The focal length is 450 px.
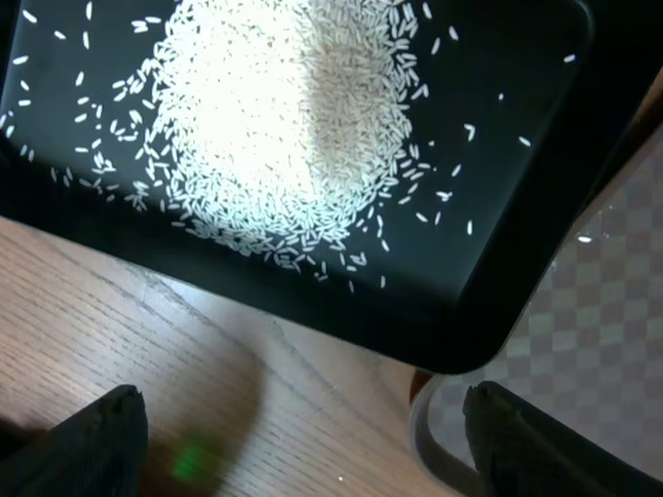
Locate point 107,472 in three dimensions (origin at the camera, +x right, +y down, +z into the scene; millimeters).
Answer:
(-42, 42, 80)

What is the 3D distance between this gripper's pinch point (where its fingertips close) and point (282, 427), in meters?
0.182

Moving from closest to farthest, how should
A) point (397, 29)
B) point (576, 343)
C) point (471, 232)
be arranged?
point (397, 29), point (471, 232), point (576, 343)

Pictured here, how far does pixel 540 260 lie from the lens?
0.201m

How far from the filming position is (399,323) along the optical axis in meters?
0.238

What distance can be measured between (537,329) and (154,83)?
0.763 feet

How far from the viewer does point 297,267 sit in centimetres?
23.2

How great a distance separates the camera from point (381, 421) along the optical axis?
26.3cm

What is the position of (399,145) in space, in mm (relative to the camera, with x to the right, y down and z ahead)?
(32, -49, 217)

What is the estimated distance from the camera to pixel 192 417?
0.839ft

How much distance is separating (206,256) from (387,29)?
5.35 inches

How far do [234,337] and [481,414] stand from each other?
17.4 cm

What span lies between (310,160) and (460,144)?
73 mm

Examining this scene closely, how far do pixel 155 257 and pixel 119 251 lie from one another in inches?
0.63

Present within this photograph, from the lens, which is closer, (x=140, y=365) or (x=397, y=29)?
(x=397, y=29)

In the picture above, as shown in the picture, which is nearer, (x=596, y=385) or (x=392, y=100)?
(x=392, y=100)

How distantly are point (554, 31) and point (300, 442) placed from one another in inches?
9.87

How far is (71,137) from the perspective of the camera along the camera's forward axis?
20.8 centimetres

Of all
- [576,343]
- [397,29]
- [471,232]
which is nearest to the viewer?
[397,29]

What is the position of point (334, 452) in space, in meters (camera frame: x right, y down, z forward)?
(0.002, 0.122, 0.267)

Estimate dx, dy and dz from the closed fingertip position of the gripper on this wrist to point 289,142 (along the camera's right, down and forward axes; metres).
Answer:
(-0.013, -0.084, 0.118)

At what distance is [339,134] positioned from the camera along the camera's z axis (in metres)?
0.214

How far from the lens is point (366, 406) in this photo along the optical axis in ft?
0.852

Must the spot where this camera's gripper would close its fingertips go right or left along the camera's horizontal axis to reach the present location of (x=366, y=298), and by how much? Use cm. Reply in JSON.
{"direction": "right", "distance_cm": 2.5}

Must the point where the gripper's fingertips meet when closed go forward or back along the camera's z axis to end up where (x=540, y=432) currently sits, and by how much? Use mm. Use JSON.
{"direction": "back", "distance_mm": 22}

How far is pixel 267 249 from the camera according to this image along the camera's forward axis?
0.228 m

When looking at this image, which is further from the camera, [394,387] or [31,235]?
[394,387]
